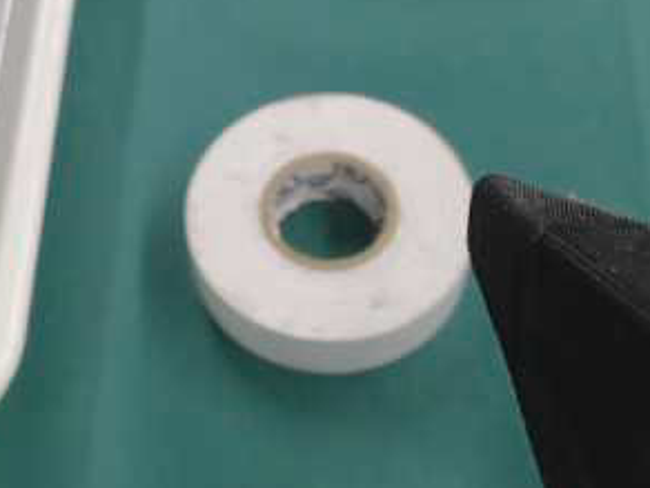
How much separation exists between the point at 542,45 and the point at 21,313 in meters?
0.18

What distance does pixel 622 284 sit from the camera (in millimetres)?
123

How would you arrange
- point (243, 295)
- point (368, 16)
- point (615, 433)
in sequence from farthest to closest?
point (368, 16)
point (243, 295)
point (615, 433)

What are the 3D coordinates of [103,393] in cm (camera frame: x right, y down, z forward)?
(-5.7, 3.9, 36.6)

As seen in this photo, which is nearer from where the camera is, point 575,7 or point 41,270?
point 41,270

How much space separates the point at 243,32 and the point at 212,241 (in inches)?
3.43

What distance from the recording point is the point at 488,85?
0.42 meters

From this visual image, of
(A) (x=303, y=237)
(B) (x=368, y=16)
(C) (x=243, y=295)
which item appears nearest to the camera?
(C) (x=243, y=295)

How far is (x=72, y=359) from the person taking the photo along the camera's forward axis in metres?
0.37

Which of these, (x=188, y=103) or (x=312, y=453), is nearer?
(x=312, y=453)

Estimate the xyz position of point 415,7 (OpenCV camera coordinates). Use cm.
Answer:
(2.8, -7.2, 43.3)

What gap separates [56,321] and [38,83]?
6.4 centimetres

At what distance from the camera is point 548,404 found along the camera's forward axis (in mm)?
145

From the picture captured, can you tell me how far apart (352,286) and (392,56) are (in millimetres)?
91

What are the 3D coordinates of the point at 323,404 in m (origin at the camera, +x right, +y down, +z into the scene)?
(0.000, 0.041, 0.367)

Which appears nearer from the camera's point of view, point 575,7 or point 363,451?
point 363,451

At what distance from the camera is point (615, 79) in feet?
1.38

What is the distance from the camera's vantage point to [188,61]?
42.1 cm

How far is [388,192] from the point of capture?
377 millimetres

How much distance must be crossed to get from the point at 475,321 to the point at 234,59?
10.9 cm

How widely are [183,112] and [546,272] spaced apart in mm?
282

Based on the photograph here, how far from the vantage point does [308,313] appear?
35.8 cm

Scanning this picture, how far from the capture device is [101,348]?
0.37 metres
